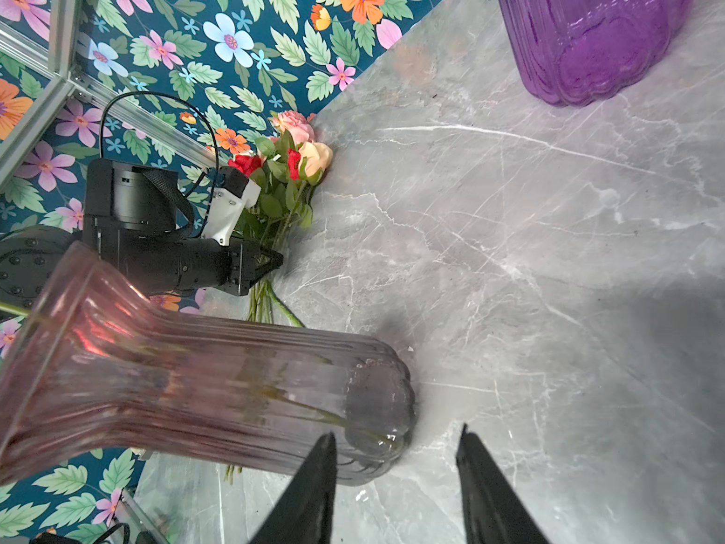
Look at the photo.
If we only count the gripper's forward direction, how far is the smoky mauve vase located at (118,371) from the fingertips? 34 mm
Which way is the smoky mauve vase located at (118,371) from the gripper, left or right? Left
